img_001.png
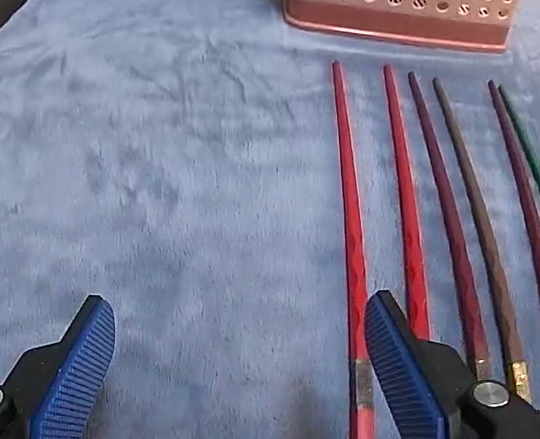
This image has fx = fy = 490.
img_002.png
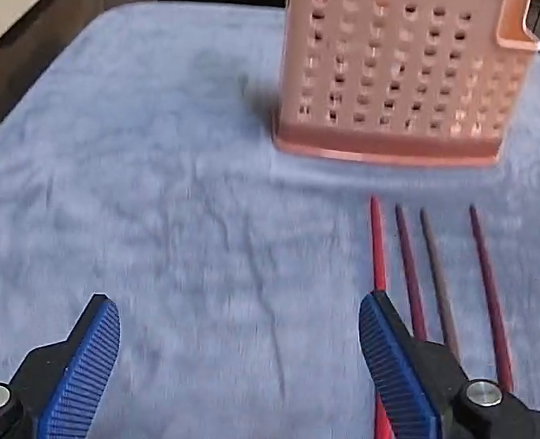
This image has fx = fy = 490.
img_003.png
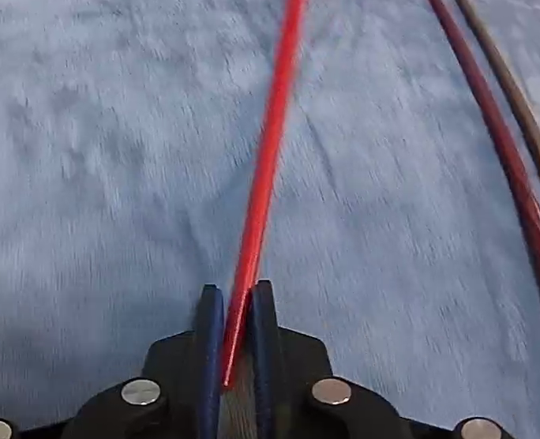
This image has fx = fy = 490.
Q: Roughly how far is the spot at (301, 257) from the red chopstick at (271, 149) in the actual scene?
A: 3.8 cm.
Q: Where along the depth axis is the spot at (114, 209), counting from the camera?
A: 14.0 cm.
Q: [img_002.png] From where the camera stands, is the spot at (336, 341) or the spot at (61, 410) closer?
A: The spot at (61, 410).
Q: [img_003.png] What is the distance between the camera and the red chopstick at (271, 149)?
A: 15.7 cm.
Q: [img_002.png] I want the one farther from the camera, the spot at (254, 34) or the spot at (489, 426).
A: The spot at (254, 34).
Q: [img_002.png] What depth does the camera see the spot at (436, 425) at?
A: 7.5 cm.
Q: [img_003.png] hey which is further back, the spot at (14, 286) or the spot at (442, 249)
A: The spot at (442, 249).
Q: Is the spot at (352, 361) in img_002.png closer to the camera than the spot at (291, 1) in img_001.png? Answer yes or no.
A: Yes.
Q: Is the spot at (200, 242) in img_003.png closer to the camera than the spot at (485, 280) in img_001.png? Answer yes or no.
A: Yes.
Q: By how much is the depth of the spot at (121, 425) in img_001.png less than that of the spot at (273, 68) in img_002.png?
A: 28.1 cm.
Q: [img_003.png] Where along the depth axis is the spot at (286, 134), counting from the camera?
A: 16.0 cm.
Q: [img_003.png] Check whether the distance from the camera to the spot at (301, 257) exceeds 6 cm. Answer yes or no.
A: Yes.
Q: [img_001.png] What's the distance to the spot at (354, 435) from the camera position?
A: 15.8 cm.
